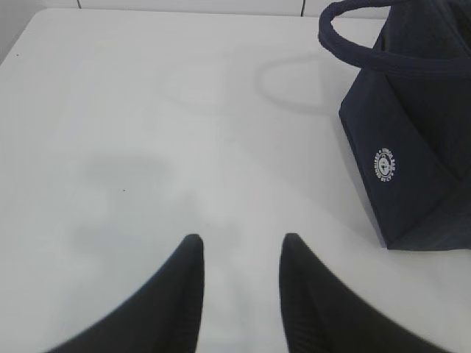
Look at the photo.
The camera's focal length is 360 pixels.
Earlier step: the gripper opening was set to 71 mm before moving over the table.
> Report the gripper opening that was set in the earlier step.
71 mm
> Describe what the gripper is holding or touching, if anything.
The gripper isn't holding anything; its two fingers are apart with nothing between them.
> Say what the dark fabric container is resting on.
A white tabletop
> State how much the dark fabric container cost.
I can't tell its price from a photo.
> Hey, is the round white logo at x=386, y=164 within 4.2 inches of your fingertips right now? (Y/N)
N
